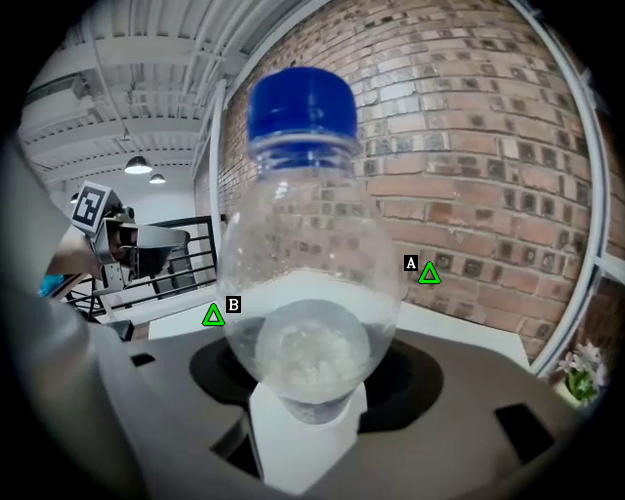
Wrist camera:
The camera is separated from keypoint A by 34.2 centimetres.
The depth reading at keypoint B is 35.6 centimetres.
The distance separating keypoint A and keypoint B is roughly 61.8 centimetres.
